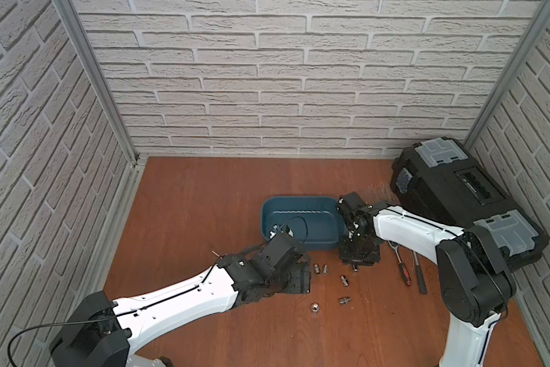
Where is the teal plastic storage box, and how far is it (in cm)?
(321, 220), 107.8 cm
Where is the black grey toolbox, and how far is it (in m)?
(436, 180), 0.948 m
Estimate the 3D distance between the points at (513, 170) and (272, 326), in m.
0.813
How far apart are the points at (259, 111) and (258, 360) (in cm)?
73.1
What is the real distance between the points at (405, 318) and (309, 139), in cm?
64.6
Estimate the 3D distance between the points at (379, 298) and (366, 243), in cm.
20.7
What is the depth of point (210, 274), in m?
0.546
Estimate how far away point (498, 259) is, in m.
0.532
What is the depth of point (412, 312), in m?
0.886
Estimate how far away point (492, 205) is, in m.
0.891
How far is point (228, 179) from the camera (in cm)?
117.1
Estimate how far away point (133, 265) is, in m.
0.955
